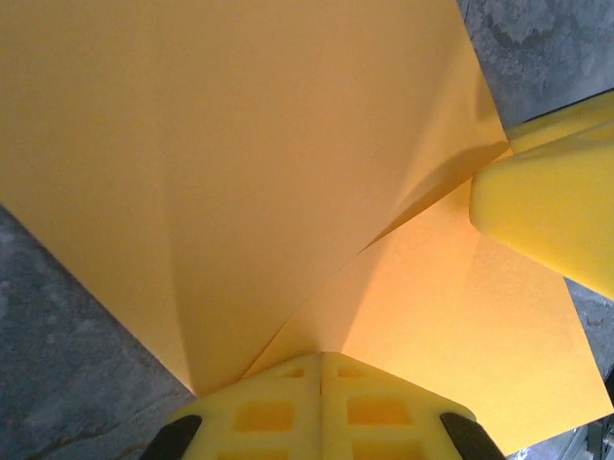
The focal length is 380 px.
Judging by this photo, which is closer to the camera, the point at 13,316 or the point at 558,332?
the point at 13,316

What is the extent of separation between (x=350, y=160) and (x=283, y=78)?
2.3 centimetres

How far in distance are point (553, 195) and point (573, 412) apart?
122 mm

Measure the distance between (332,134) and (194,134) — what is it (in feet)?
0.10

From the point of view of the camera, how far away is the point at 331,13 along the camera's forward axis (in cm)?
7.4

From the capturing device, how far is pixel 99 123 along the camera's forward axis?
0.182 feet

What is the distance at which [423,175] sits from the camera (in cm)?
9.7

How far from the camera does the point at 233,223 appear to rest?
71 mm

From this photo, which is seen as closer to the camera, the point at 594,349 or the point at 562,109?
the point at 562,109

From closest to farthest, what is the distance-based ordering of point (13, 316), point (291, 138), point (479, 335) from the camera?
point (13, 316) < point (291, 138) < point (479, 335)

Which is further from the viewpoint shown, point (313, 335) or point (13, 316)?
point (313, 335)

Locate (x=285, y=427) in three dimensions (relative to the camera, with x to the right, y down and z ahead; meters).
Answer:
(-0.004, 0.036, 0.070)

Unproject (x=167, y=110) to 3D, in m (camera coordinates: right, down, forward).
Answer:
(-0.022, -0.019, 0.060)

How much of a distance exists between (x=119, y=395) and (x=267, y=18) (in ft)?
0.23

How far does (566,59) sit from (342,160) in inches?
4.39

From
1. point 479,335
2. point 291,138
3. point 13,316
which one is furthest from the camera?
point 479,335

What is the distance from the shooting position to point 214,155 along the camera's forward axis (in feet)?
0.22

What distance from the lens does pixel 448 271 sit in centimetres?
10.4

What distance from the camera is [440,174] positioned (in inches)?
3.88

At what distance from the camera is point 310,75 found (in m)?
0.07

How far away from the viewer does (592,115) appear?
0.325 feet

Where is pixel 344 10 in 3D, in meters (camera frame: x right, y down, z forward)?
(0.007, -0.044, 0.075)

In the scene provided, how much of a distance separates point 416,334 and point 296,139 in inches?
2.54
